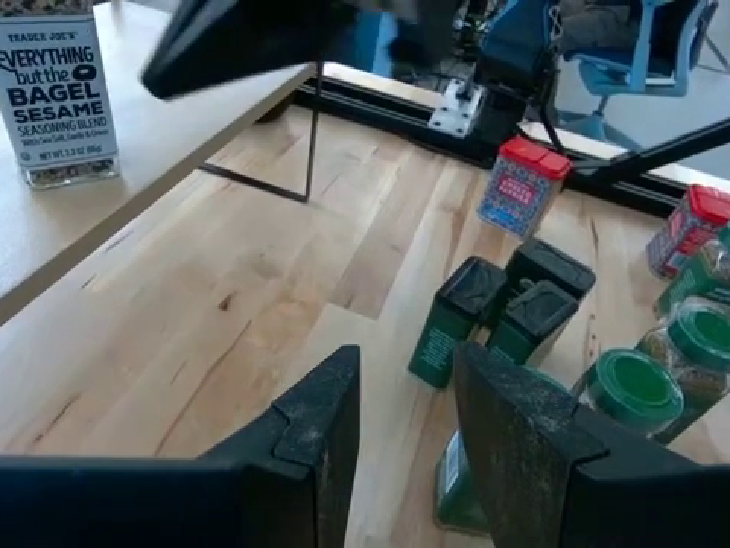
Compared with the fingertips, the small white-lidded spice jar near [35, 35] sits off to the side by thirteen centimetres to the left.
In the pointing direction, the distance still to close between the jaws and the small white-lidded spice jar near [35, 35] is eleven centimetres.
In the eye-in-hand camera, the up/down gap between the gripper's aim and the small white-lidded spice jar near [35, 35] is eight centimetres up.
